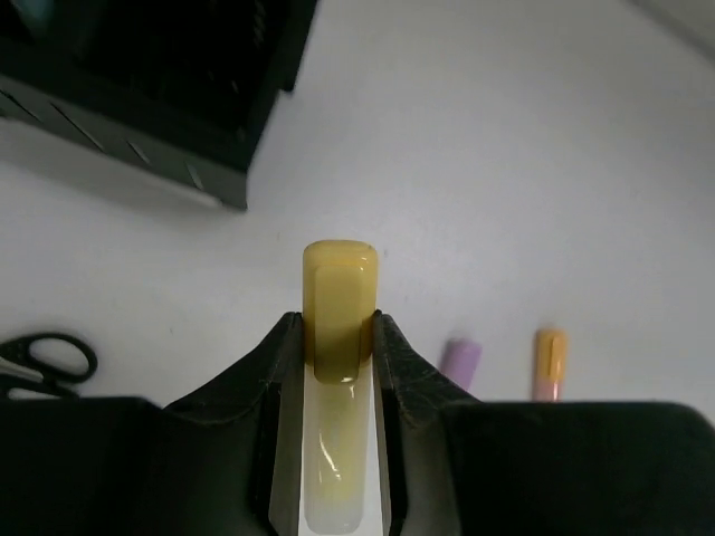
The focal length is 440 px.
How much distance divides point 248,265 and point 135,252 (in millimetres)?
80

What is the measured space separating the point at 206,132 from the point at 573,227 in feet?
1.122

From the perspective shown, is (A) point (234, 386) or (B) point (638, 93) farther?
(B) point (638, 93)

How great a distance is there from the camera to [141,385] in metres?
0.313

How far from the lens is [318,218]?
347 millimetres

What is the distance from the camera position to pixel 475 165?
1.256 feet

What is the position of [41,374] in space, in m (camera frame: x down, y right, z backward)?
(0.068, -0.215, -0.292)

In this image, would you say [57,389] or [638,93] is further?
[638,93]

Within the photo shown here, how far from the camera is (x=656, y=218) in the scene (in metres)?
0.434

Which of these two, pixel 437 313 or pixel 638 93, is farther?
pixel 638 93

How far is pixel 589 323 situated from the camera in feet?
1.355

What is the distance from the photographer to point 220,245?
328mm

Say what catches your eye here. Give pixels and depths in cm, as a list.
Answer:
- yellow marker (339, 285): 13.4 cm

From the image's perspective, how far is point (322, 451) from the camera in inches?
6.07

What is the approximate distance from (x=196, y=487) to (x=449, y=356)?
33.6 cm

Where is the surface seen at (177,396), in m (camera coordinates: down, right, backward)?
(0.090, -0.135, -0.320)

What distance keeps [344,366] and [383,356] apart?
0.125 feet

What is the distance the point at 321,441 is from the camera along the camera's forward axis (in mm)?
153
